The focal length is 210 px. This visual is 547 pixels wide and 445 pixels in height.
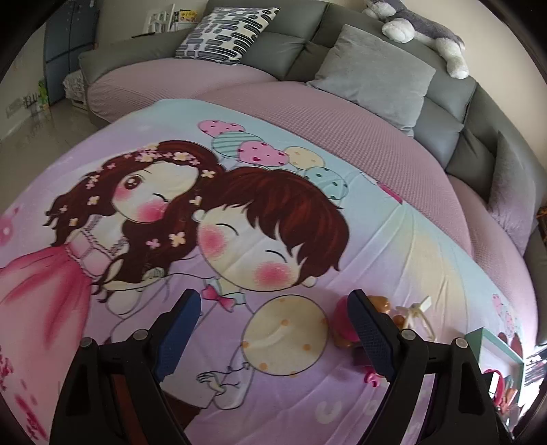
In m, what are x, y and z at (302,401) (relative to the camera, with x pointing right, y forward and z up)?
(0.021, 0.112, -0.115)

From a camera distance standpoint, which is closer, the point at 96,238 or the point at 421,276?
the point at 96,238

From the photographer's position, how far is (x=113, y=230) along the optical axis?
146 mm

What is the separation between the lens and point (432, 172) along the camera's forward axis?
42.2 centimetres

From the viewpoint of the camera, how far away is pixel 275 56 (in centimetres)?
67.1

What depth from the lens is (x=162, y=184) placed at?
0.596 feet

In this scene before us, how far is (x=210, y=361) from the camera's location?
0.385 feet

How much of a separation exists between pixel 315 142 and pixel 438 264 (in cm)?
27.4

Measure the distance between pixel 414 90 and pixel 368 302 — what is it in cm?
79.9

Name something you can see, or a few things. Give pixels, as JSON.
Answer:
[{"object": "plush dog", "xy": [424, 30]}, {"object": "toy", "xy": [345, 322]}, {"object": "patterned pillow", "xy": [225, 34]}]

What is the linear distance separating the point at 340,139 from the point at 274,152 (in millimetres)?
182

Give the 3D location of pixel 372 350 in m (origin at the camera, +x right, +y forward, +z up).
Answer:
(0.045, 0.078, -0.052)

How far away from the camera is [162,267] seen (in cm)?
14.5

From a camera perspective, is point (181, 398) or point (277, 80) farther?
point (277, 80)

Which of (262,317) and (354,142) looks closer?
(262,317)

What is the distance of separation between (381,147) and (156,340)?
19.32 inches

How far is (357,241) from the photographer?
0.200m

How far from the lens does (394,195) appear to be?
28.7cm
